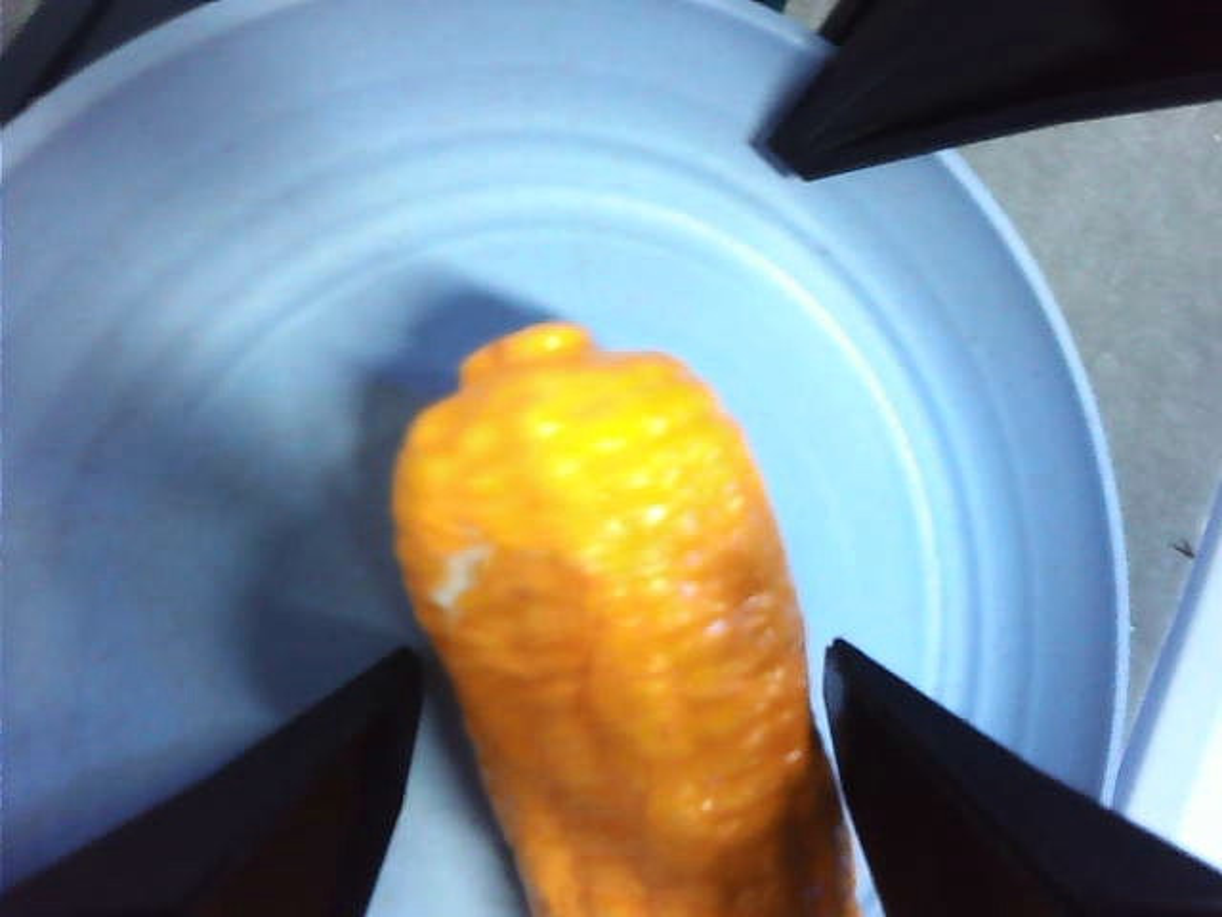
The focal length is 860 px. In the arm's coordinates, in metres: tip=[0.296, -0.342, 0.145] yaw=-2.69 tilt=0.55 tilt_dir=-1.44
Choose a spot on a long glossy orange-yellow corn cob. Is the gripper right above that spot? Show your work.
Long glossy orange-yellow corn cob: pixel (592, 554)
Going straight down, the gripper lands at: (632, 667)
Gap right in the picture ≈ -0.010 m
Gap up in the picture ≈ 0.015 m
Picture right, in the arm's axes = (cos(yaw), sin(yaw)) = (cos(-2.69), sin(-2.69)) = (-0.900, -0.436)
Picture up, in the arm's axes = (-sin(yaw), cos(yaw)) = (0.436, -0.900)
Move = gap right * picture right + gap up * picture up = -0.010 * (-0.900, -0.436) + 0.015 * (0.436, -0.900) = (0.016, -0.009) m
Goal = tip + move = (0.296, -0.342) + (0.016, -0.009) = (0.312, -0.351) m
Distance to move = sqrt(0.016^2 + (-0.009)^2) = 0.018 m
Lined up (within 0.02 m)? 0.018 < 0.02, so yes
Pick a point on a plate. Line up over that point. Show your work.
Plate: pixel (277, 209)
Going straight down, the gripper lands at: (632, 667)
Gap right in the picture ≈ -0.051 m
Gap up in the picture ≈ 0.065 m
Picture right, in the arm's axes = (cos(yaw), sin(yaw)) = (cos(-2.69), sin(-2.69)) = (-0.900, -0.436)
Picture up, in the arm's axes = (-sin(yaw), cos(yaw)) = (0.436, -0.900)
Move = gap right * picture right + gap up * picture up = -0.051 * (-0.900, -0.436) + 0.065 * (0.436, -0.900) = (0.074, -0.036) m
Goal = tip + move = (0.296, -0.342) + (0.074, -0.036) = (0.370, -0.378) m
Distance to move = sqrt(0.074^2 + (-0.036)^2) = 0.082 m
Lined up to begin with (within 0.02 m)? 0.082 >= 0.02, so no
